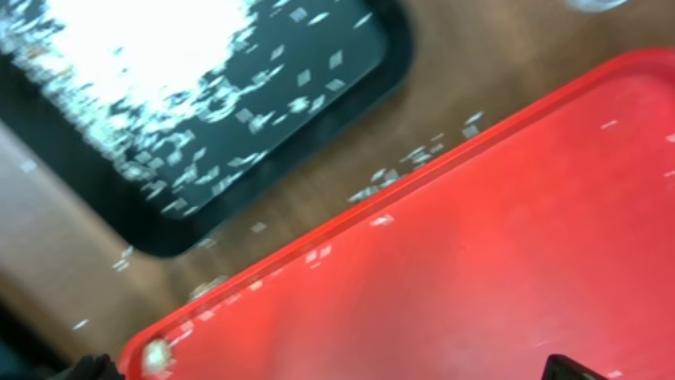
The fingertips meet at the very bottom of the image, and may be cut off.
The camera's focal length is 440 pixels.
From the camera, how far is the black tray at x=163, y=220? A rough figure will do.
Approx. 10 in.
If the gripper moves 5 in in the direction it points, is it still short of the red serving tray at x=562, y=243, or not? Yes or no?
Yes.
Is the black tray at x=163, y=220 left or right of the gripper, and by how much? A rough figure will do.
Left: 4 in.
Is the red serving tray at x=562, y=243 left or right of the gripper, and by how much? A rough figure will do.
Right: 6 in.
